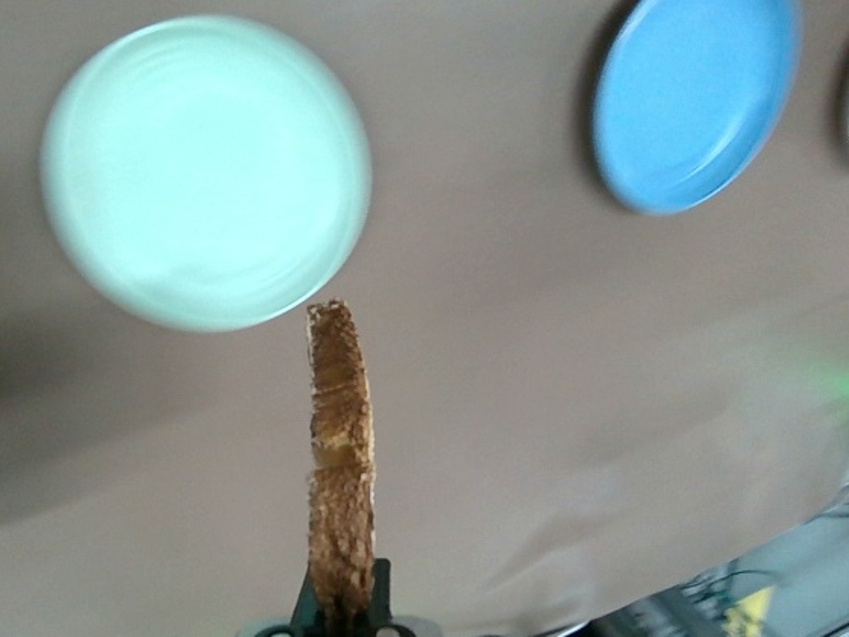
[INFO] the slice real width (centimeters): 1.4
[INFO] the slice at (x=340, y=455)–the blue plate at (x=696, y=97) distance (centimeters): 52.9
[INFO] far object the slice vs the blue plate: blue plate
